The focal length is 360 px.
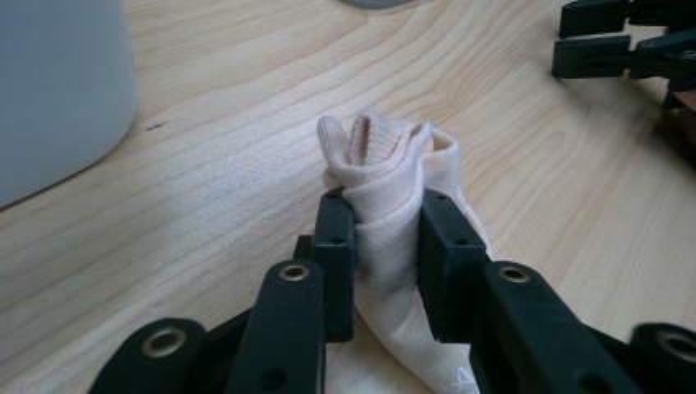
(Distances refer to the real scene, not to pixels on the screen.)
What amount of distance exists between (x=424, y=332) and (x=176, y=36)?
0.150 m

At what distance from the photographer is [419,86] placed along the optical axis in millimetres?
188

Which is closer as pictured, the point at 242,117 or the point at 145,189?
the point at 145,189

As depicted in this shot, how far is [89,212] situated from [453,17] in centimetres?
22.7

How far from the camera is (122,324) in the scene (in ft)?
0.329

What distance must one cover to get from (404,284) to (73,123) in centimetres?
9.8

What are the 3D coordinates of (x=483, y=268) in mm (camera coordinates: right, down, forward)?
(27, 14, 72)

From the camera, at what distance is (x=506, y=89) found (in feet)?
0.703

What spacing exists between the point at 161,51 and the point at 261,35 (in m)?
0.045

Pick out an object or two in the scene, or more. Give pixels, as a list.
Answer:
- cream knitted cloth (386, 155)

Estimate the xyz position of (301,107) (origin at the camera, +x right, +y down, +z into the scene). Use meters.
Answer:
(-0.021, -0.039, 0.156)

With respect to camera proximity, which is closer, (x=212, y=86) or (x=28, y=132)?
(x=28, y=132)

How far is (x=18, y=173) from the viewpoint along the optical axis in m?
0.094

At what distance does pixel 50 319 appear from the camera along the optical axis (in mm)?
95

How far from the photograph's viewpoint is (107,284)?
4.06 inches

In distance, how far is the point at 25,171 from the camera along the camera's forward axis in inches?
3.74

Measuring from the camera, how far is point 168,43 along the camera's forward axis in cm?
14.7
